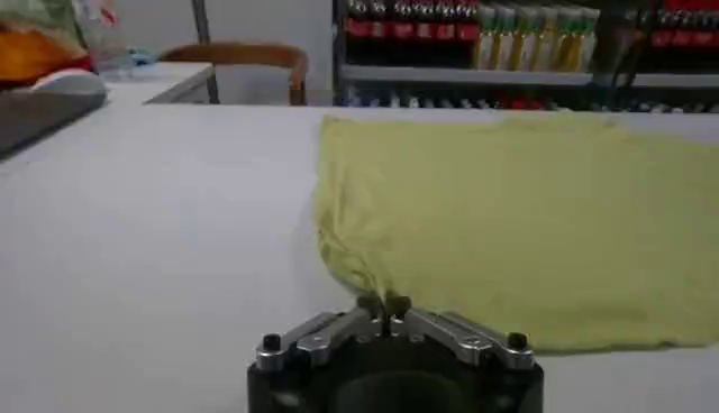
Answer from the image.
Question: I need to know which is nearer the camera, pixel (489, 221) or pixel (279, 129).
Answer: pixel (489, 221)

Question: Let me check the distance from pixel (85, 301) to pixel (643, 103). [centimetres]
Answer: 187 centimeters

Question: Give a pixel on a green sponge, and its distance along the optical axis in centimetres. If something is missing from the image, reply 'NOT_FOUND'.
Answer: NOT_FOUND

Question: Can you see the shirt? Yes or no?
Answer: yes

